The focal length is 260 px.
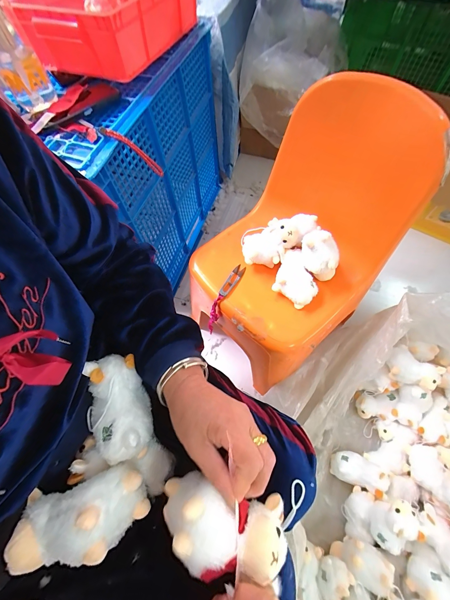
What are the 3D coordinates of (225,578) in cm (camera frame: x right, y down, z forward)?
(0.1, 24.1, 22.4)

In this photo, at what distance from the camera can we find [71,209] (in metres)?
0.26

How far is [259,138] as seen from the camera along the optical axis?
104.9 centimetres

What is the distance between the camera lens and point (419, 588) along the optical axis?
0.48m

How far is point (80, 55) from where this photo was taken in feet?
1.61

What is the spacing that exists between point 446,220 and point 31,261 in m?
1.22

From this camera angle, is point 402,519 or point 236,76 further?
point 236,76

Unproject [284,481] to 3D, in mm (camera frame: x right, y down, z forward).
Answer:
(66, 201, 286)

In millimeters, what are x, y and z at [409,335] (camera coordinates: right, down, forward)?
(468, 90, 653)

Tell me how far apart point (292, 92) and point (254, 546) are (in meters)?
1.15

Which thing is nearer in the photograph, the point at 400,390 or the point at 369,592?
the point at 369,592

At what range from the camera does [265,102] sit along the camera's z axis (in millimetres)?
927

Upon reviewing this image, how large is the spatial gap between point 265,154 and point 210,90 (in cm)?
44.6

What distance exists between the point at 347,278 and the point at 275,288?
166 millimetres

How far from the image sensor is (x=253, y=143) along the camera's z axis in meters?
1.14

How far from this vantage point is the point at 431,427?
62.4 cm

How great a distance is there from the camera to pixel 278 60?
0.83 metres

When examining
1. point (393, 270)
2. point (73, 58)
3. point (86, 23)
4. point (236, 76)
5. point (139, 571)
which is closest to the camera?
point (139, 571)

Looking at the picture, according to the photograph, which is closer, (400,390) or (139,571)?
(139,571)

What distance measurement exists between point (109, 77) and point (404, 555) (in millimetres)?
1150

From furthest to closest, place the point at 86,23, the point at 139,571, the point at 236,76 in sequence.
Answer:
1. the point at 236,76
2. the point at 86,23
3. the point at 139,571

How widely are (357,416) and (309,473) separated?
506 mm

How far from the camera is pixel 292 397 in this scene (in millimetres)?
613
